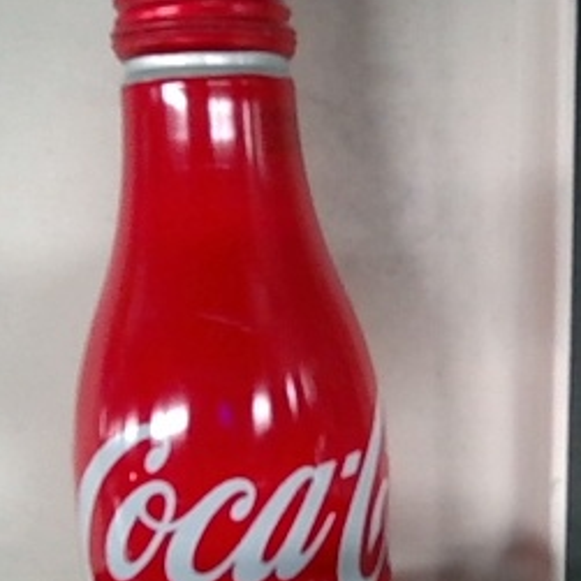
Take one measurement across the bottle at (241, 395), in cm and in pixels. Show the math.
Actual size ≈ 4.5 cm
Edge pixels: (79, 402), (376, 390)
Size in pixels = √((376 - 79)² + (402 - 390)²) = 297 px
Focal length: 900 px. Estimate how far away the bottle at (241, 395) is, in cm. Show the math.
Distance = focal length × actual size / size in pixels = 900 × 4.5 / 297 = 13.6 cm
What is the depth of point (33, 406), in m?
0.180
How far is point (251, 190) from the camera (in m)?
0.132
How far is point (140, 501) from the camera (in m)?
0.128
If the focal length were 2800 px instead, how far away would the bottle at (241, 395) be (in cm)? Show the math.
Distance = focal length × actual size / size in pixels = 2800 × 4.5 / 297 = 42.4 cm
